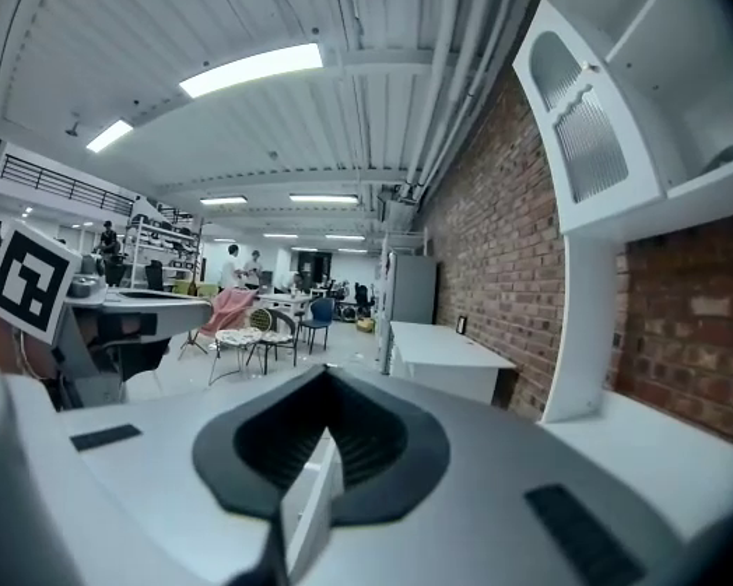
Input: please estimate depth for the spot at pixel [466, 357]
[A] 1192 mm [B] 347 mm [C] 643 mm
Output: [A]
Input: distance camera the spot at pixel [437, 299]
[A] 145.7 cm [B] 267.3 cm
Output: [B]
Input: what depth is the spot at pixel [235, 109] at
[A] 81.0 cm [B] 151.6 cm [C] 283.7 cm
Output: [B]
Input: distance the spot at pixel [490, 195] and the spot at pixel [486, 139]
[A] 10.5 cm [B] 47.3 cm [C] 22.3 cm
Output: [B]
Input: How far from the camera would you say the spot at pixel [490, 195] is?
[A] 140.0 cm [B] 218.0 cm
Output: [A]
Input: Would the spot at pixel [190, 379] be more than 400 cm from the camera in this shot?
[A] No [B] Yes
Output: [A]
